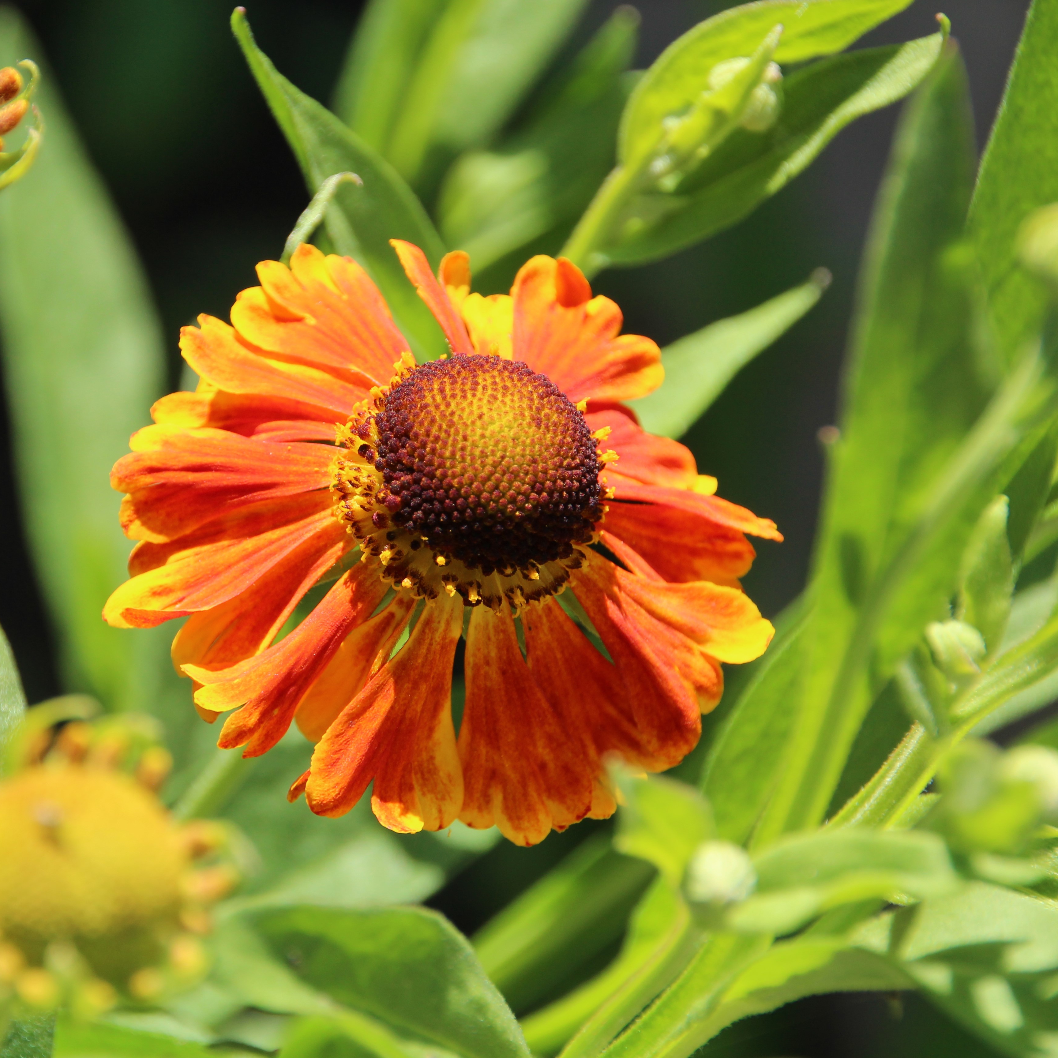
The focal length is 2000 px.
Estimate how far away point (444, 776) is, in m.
0.171
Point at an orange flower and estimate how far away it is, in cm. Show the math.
Pixel: (438, 546)
Opposite edges: (157, 403), (719, 698)
Size in pixels = √((719 − 157)² + (698 − 403)²) = 635 px
Real size ≈ 5.5 cm
Depth = focal length × real size / size in pixels = 2000 × 5.5 / 635 = 17.3 cm
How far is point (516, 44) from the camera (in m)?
0.233
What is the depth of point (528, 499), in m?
0.170
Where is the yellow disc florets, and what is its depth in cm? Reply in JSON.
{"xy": [73, 871], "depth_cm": 12.9}
